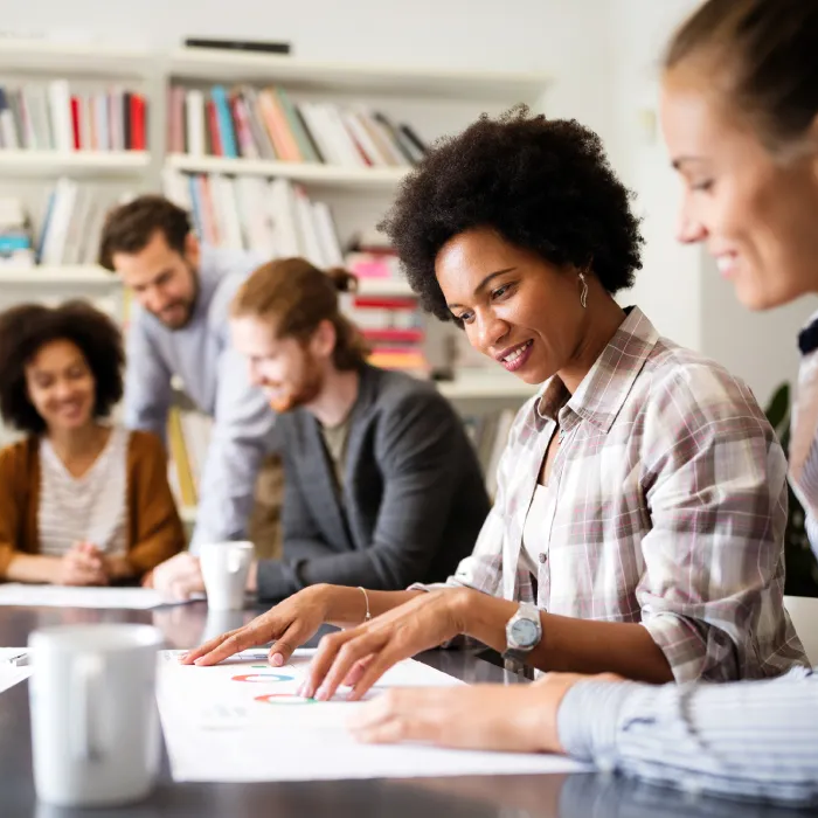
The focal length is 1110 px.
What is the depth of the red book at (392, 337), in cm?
361.9
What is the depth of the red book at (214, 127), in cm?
360.0
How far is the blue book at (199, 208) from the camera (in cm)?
353.1
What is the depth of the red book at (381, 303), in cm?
364.1
